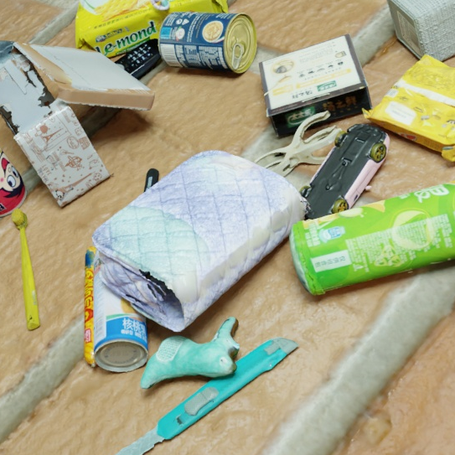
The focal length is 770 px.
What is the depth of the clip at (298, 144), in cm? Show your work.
Edges: (263, 167), (330, 113)
Real span ≈ 9.5 cm
Span in the image = √((330 − 263)² + (167 − 113)²) = 86 px
Depth = focal length × real span ÷ span in the image = 770 × 9.5 ÷ 86 = 85.1 cm
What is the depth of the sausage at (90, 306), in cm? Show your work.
Edges: (89, 247), (90, 365)
Real span ≈ 12.6 cm
Span in the image = √((90 − 89)² + (365 − 247)²) = 118 px
Depth = focal length × real span ÷ span in the image = 770 × 12.6 ÷ 118 = 82.2 cm
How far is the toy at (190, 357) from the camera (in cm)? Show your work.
Edges: (146, 363), (239, 348)
Real span ≈ 8.8 cm
Span in the image = √((239 − 146)² + (363 − 348)²) = 94 px
Depth = focal length × real span ÷ span in the image = 770 × 8.8 ÷ 94 = 72.1 cm
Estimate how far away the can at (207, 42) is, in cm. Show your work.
Edges: (158, 39), (256, 44)
Real span ≈ 13.0 cm
Span in the image = √((256 − 158)² + (44 − 39)²) = 98 px
Depth = focal length × real span ÷ span in the image = 770 × 13.0 ÷ 98 = 102.1 cm
